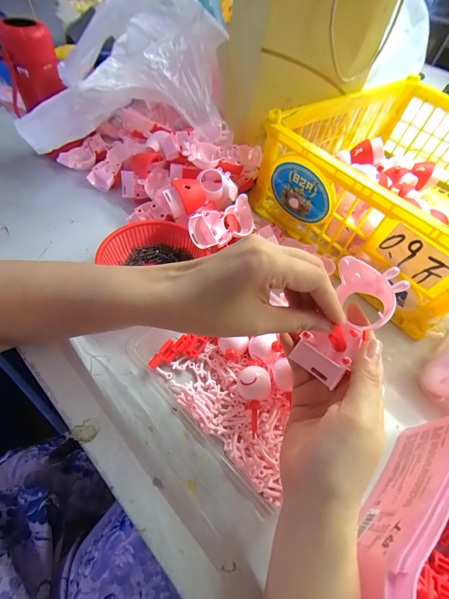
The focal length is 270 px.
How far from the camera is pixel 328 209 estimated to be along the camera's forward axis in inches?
14.98

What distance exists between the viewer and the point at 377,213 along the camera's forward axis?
1.086ft

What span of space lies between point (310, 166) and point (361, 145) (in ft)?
0.721

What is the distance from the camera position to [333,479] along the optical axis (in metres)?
0.161

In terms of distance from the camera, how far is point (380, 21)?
386mm

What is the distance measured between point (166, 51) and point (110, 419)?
0.475 m

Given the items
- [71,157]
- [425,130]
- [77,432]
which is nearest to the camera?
[77,432]

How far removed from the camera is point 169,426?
0.903ft

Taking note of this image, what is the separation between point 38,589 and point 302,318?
40.1 centimetres

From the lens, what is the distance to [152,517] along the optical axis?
0.233 meters

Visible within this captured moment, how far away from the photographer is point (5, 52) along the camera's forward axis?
1.224 ft

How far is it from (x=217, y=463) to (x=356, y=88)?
61.5 centimetres

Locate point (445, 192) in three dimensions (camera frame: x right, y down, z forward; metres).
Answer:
(0.479, -0.232, 0.583)

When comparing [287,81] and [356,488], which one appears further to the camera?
[287,81]

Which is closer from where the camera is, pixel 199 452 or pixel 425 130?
pixel 199 452

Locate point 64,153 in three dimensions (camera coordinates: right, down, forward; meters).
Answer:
(-0.293, -0.268, 0.494)

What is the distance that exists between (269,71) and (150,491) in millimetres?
572

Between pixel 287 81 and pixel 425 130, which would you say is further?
pixel 425 130

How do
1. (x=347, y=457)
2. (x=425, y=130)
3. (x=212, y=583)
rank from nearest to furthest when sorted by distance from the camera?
(x=347, y=457) < (x=212, y=583) < (x=425, y=130)

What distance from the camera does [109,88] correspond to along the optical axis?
369 millimetres

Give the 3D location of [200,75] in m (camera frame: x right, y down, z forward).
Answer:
(-0.036, -0.335, 0.402)

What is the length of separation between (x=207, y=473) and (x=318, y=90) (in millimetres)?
627

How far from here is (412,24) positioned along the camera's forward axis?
77.3 cm
